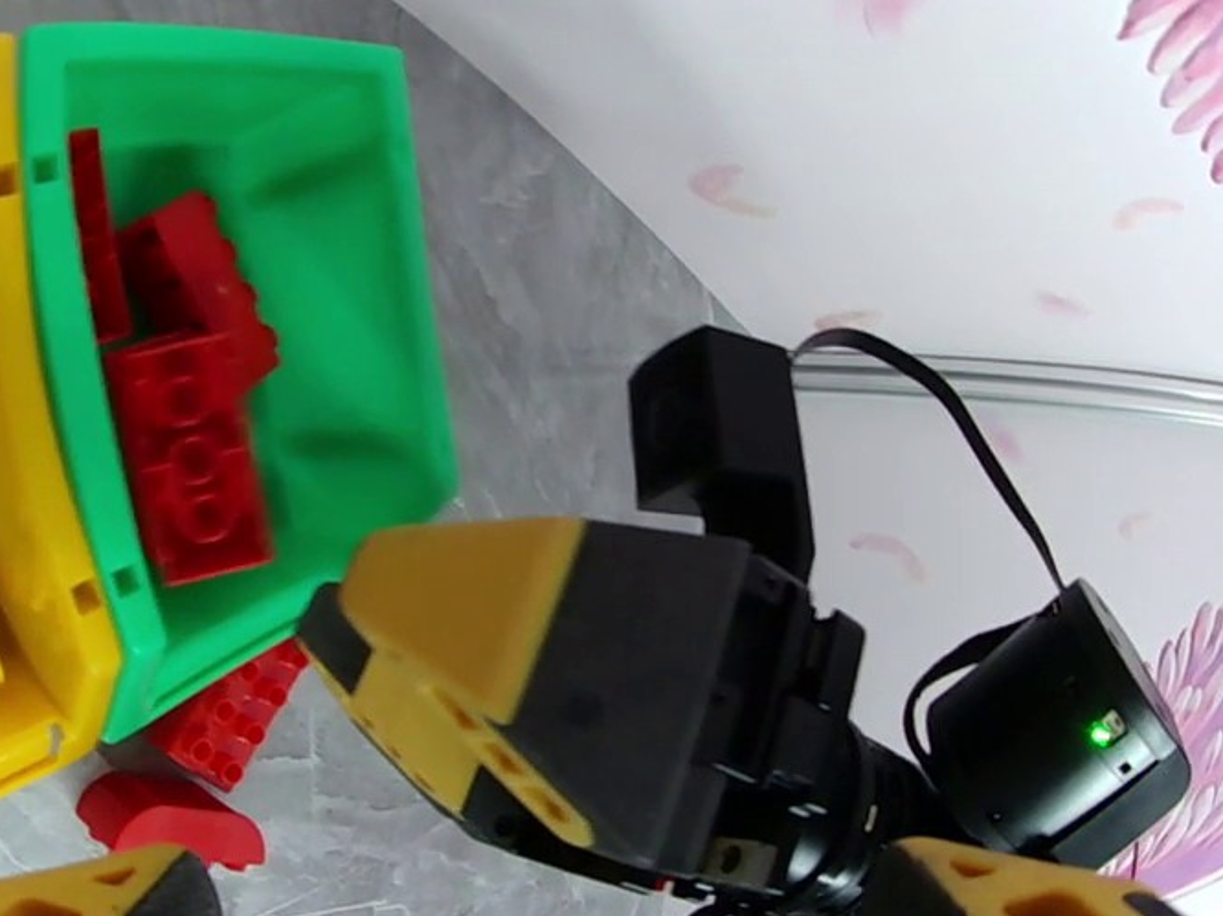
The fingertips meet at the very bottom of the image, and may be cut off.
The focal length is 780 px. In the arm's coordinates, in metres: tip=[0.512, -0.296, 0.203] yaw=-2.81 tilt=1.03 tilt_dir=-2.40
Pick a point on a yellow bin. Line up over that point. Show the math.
Yellow bin: pixel (35, 547)
Spot straight below the gripper: (119, 688)
Offset right in the image: about -0.017 m
Offset up in the image: about 0.036 m
Image right, in the arm's axes = (cos(yaw), sin(yaw)) = (cos(-2.81), sin(-2.81)) = (-0.946, -0.326)
Image up, in the arm's axes = (-sin(yaw), cos(yaw)) = (0.326, -0.946)
Move = offset right * image right + offset up * image up = -0.017 * (-0.946, -0.326) + 0.036 * (0.326, -0.946) = (0.028, -0.029) m
Goal = tip + move = (0.512, -0.296) + (0.028, -0.029) = (0.540, -0.325) m
Length of the move = sqrt(0.028^2 + (-0.029)^2) = 0.040 m
Lined up to begin with (within 0.02 m)? 0.040 >= 0.02, so no
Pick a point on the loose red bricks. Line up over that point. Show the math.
Loose red bricks: pixel (230, 711)
Spot straight below the gripper: (119, 688)
Offset right in the image: about 0.063 m
Offset up in the image: about -0.036 m
Image right, in the arm's axes = (cos(yaw), sin(yaw)) = (cos(-2.81), sin(-2.81)) = (-0.946, -0.326)
Image up, in the arm's axes = (-sin(yaw), cos(yaw)) = (0.326, -0.946)
Move = offset right * image right + offset up * image up = 0.063 * (-0.946, -0.326) + (-0.036) * (0.326, -0.946) = (-0.071, 0.014) m
Goal = tip + move = (0.512, -0.296) + (-0.071, 0.014) = (0.441, -0.282) m
Length of the move = sqrt((-0.071)^2 + 0.014^2) = 0.072 m
Lined up to begin with (within 0.02 m)? 0.072 >= 0.02, so no
